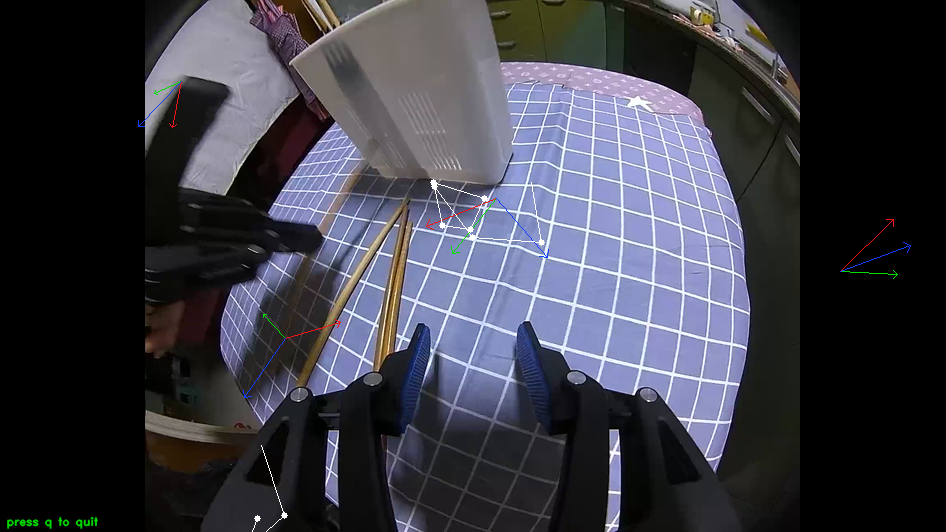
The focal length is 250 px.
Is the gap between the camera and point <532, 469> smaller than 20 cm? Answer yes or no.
Yes.
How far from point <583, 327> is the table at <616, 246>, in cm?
6.2 cm.
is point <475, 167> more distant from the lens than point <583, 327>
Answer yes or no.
Yes.
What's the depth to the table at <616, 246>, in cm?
15.2 cm.
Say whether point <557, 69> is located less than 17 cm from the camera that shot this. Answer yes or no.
No.
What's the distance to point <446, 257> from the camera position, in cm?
18.2 cm.
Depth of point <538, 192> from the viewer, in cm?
18.3 cm.
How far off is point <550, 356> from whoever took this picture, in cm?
9.2 cm.
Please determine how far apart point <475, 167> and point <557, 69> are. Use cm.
25.9 cm.
